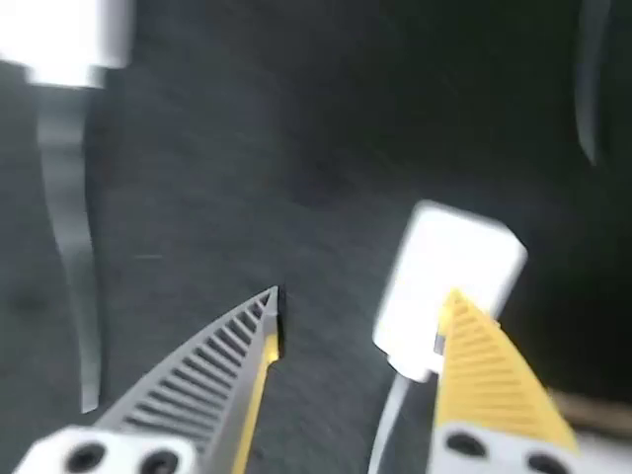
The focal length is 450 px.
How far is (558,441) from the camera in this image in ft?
0.24

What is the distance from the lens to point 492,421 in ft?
0.27

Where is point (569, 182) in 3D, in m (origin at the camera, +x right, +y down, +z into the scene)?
(0.084, -0.016, 0.143)

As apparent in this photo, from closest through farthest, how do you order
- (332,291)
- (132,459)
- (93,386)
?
(132,459)
(332,291)
(93,386)

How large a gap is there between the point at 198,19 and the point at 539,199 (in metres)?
0.13

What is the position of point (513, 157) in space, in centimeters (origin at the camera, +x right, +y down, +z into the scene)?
(6.7, -2.4, 14.4)

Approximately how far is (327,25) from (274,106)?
0.101ft

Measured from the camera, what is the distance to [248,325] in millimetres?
115

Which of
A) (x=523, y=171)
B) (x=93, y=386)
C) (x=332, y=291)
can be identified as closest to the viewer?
(x=523, y=171)

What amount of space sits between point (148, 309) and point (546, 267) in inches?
5.84

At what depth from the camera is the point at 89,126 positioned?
0.17 meters

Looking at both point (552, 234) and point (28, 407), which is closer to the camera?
point (552, 234)

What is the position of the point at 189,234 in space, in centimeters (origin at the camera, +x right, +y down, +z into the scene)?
(-4.4, 0.1, 17.1)

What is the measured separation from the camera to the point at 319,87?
15.0 centimetres

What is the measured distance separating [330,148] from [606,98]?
8.5 cm

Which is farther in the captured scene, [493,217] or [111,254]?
[111,254]

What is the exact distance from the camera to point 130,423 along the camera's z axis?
8.1cm

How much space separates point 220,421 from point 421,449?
0.400 ft

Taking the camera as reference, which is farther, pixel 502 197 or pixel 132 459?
pixel 502 197

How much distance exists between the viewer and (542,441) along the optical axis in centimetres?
7.4

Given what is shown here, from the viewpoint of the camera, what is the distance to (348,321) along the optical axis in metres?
0.17

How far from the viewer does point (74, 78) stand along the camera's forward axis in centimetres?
16.2

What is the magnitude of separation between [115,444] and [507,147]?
0.13 meters
